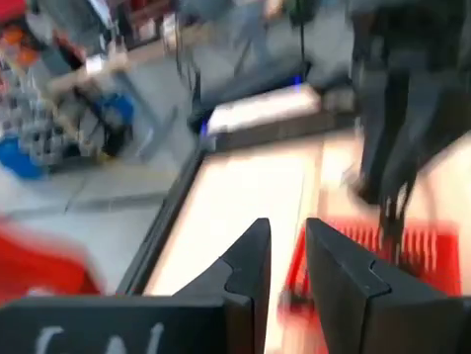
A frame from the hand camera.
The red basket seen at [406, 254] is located 24.3 centimeters from the end effector's fingertips.
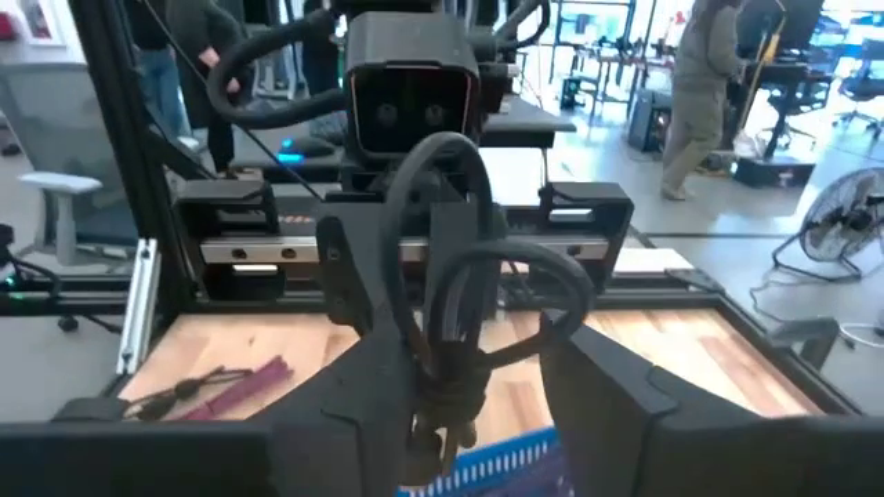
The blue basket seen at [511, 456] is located 28.5 centimeters from the end effector's fingertips.
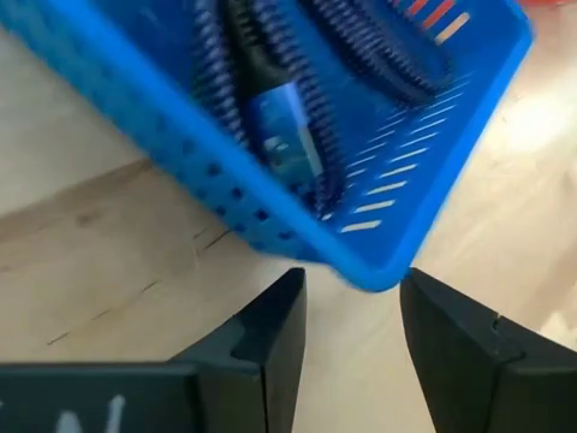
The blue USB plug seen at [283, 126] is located 4.8 centimeters from the end effector's fingertips.
